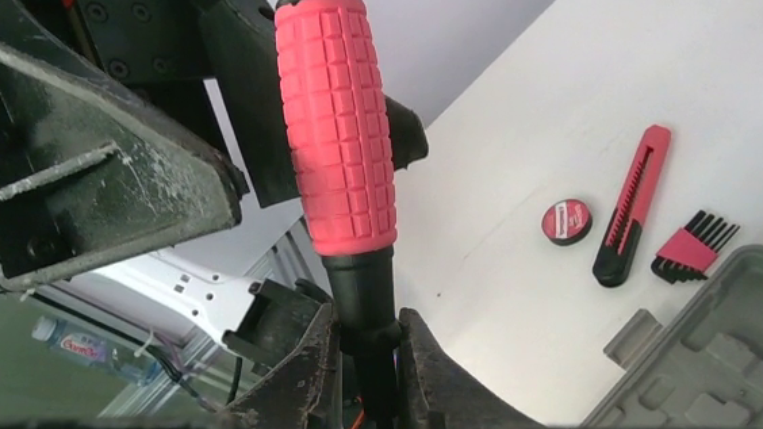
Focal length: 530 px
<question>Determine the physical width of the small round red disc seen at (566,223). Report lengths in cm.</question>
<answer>Approximately 4.2 centimeters.</answer>
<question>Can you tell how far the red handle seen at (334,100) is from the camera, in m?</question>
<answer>Estimated at 0.106 meters.</answer>
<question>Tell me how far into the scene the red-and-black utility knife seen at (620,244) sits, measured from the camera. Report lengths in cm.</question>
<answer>About 42.0 centimeters.</answer>
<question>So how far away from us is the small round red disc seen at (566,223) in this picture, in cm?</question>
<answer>Around 46.7 centimeters.</answer>
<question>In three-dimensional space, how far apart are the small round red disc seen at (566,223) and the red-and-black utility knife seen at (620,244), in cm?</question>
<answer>Roughly 5.7 centimeters in a straight line.</answer>
